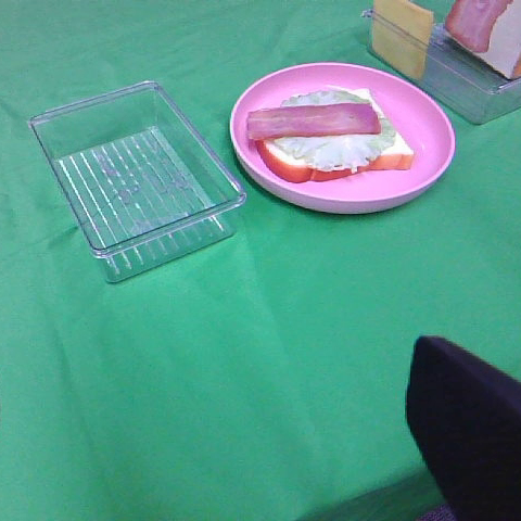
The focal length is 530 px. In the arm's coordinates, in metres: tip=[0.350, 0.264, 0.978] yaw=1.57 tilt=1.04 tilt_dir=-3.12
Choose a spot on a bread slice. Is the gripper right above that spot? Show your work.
Bread slice: at (292, 168)
Spot straight below the gripper: below the picture
Error right in the picture ≈ 0.086 m
Error up in the picture ≈ 0.309 m
Picture right, in the arm's axes = (cos(yaw), sin(yaw)) = (cos(1.57), sin(1.57)) = (0.001, 1.000)
Picture up, in the arm's axes = (-sin(yaw), cos(yaw)) = (-1.000, 0.001)
Move = error right × picture right + error up × picture up = 0.086 × (0.001, 1.000) + 0.309 × (-1.000, 0.001) = (-0.309, 0.086) m
Goal = tip + move = (0.350, 0.264) + (-0.309, 0.086) = (0.041, 0.350) m
Distance to move = √((-0.309)² + 0.086²) = 0.321 m
Lined up (within 0.02 m)? 0.321 ≥ 0.02, so no
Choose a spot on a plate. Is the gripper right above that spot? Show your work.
Plate: at (365, 192)
Spot straight below the gripper: below the picture
Error right in the picture ≈ 0.152 m
Error up in the picture ≈ 0.289 m
Picture right, in the arm's axes = (cos(yaw), sin(yaw)) = (cos(1.57), sin(1.57)) = (0.001, 1.000)
Picture up, in the arm's axes = (-sin(yaw), cos(yaw)) = (-1.000, 0.001)
Move = error right × picture right + error up × picture up = 0.152 × (0.001, 1.000) + 0.289 × (-1.000, 0.001) = (-0.289, 0.152) m
Goal = tip + move = (0.350, 0.264) + (-0.289, 0.152) = (0.061, 0.416) m
Distance to move = √((-0.289)² + 0.152²) = 0.327 m
Lined up (within 0.02 m)? 0.327 ≥ 0.02, so no
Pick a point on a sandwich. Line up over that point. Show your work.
Sandwich: at (326, 135)
Spot straight below the gripper: below the picture
Error right in the picture ≈ 0.120 m
Error up in the picture ≈ 0.344 m
Picture right, in the arm's axes = (cos(yaw), sin(yaw)) = (cos(1.57), sin(1.57)) = (0.001, 1.000)
Picture up, in the arm's axes = (-sin(yaw), cos(yaw)) = (-1.000, 0.001)
Move = error right × picture right + error up × picture up = 0.120 × (0.001, 1.000) + 0.344 × (-1.000, 0.001) = (-0.344, 0.120) m
Goal = tip + move = (0.350, 0.264) + (-0.344, 0.120) = (0.006, 0.384) m
Distance to move = √((-0.344)² + 0.120²) = 0.364 m
Lined up already (within 0.02 m)? 0.364 ≥ 0.02, so no
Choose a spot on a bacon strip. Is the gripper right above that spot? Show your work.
Bacon strip: at (340, 118)
Spot straight below the gripper: below the picture
Error right in the picture ≈ 0.135 m
Error up in the picture ≈ 0.362 m
Picture right, in the arm's axes = (cos(yaw), sin(yaw)) = (cos(1.57), sin(1.57)) = (0.001, 1.000)
Picture up, in the arm's axes = (-sin(yaw), cos(yaw)) = (-1.000, 0.001)
Move = error right × picture right + error up × picture up = 0.135 × (0.001, 1.000) + 0.362 × (-1.000, 0.001) = (-0.362, 0.135) m
Goal = tip + move = (0.350, 0.264) + (-0.362, 0.135) = (-0.012, 0.399) m
Distance to move = √((-0.362)² + 0.135²) = 0.386 m
Lined up (within 0.02 m)? 0.386 ≥ 0.02, so no
